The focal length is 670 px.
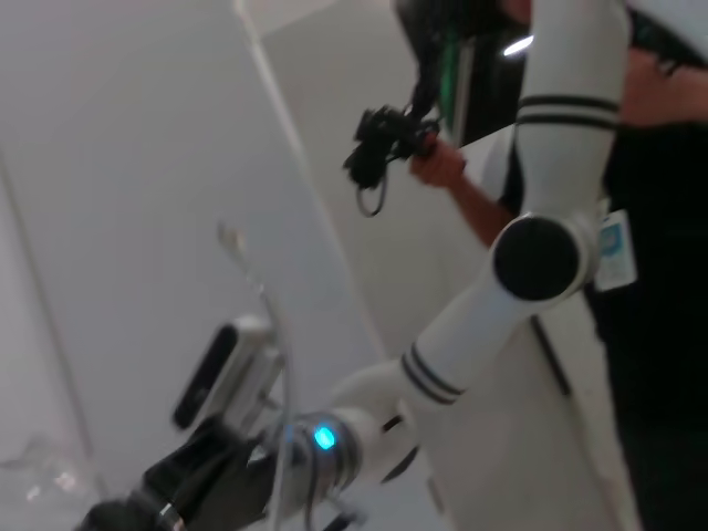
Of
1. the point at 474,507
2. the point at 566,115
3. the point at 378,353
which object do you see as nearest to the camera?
the point at 566,115

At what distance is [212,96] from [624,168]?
22.69 inches

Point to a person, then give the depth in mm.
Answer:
(663, 287), 924 mm

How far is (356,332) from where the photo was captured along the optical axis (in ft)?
2.797

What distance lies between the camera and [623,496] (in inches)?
68.86

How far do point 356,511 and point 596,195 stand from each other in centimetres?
45.5

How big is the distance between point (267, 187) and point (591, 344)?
124.6cm

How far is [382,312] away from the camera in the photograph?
6.337 ft

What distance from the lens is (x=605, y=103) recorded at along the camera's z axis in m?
0.571

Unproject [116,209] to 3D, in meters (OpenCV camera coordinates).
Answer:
(-0.302, -0.077, 0.890)

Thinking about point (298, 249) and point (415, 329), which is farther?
point (415, 329)

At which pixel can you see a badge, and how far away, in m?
(617, 248), 0.969 m

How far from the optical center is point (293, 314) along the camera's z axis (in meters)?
0.859

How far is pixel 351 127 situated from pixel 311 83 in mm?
182

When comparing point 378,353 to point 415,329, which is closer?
point 378,353

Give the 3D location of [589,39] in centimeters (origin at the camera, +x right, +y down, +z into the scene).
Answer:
(20.0, -19.0, 56.3)

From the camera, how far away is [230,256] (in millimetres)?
875

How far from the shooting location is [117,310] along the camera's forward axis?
87.4 cm

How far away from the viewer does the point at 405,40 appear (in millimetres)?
2025
